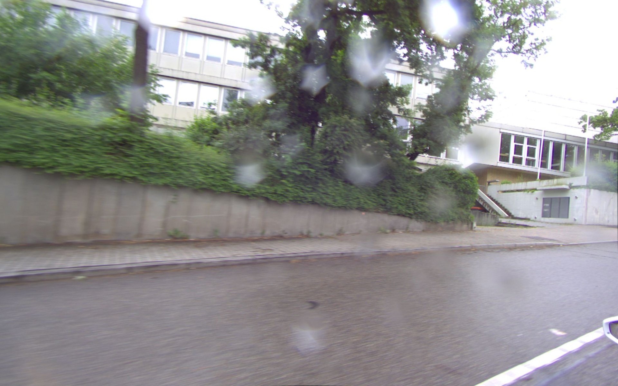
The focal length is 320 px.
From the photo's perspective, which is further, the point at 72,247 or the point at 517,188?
the point at 517,188

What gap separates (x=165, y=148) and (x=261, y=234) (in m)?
3.22

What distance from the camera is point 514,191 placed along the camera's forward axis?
28.1 metres

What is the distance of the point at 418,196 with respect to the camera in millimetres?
12674

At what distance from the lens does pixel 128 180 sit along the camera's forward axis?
698 cm

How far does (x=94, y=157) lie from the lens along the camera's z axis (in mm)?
6743

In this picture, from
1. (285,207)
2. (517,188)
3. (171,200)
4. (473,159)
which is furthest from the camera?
(473,159)

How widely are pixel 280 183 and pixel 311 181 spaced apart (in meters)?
1.04

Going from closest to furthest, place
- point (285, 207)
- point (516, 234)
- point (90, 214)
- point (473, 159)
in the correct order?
1. point (90, 214)
2. point (285, 207)
3. point (516, 234)
4. point (473, 159)

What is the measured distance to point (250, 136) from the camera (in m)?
8.58

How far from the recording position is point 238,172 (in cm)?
840

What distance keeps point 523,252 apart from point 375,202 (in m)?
4.60

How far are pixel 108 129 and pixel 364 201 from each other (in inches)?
301

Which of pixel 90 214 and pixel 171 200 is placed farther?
pixel 171 200

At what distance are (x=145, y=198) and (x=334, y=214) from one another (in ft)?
17.7

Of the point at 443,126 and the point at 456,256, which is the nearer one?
the point at 456,256

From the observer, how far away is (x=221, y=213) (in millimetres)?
8107

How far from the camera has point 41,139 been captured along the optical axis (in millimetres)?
6316

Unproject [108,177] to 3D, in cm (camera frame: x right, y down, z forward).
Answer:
(-438, -37, 684)

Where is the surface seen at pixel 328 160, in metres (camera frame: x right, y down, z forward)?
(0.59, -1.13, 10.72)

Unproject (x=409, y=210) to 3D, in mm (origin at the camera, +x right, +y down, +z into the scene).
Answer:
(3734, 552, 12106)

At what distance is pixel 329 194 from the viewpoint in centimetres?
1015

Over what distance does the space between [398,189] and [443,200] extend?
2.27 metres
